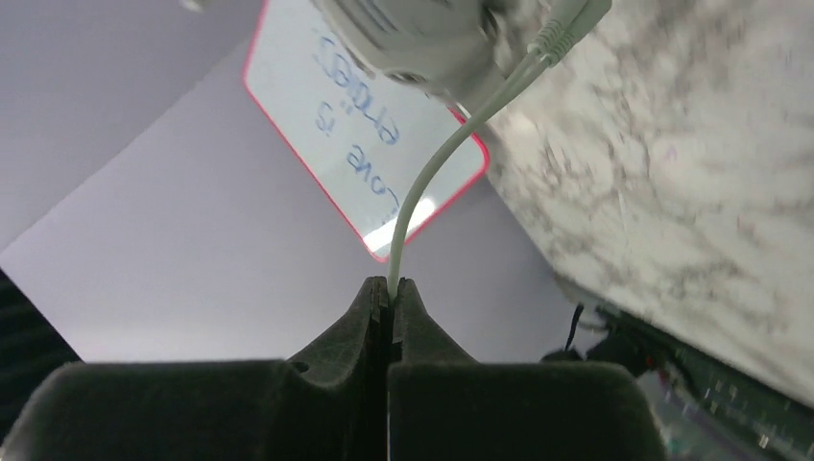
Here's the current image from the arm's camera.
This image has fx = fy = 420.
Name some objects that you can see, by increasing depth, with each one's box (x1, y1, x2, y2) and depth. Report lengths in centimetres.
white plastic device: [314, 0, 504, 115]; 26.2 cm
whiteboard with pink frame: [244, 0, 490, 261]; 61.9 cm

